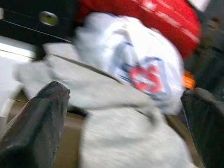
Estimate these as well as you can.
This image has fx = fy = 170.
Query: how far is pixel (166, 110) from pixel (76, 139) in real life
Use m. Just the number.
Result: 0.298
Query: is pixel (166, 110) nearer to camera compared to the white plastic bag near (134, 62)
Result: Nope
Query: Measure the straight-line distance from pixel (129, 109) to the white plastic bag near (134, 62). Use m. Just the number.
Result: 0.128
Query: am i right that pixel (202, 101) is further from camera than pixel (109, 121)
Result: Nope
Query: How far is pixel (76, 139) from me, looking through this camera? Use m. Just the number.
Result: 0.302
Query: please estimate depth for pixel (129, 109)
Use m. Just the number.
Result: 0.359
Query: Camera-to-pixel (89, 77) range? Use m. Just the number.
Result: 0.349
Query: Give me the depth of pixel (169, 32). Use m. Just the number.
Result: 0.526
